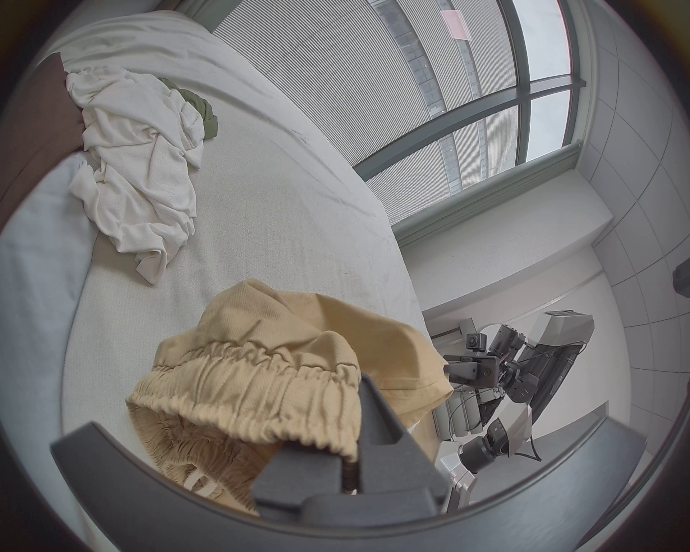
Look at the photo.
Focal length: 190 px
- Depth order question: does point (450, 218) come after point (401, 258) going away from the camera?
- yes
- Tell me how far into the scene point (479, 181) sits, measured from the camera. A rough figure will do.
- approximately 1.5 metres
- Which one is more in the foreground, point (295, 225) or point (398, 147)?
- point (295, 225)
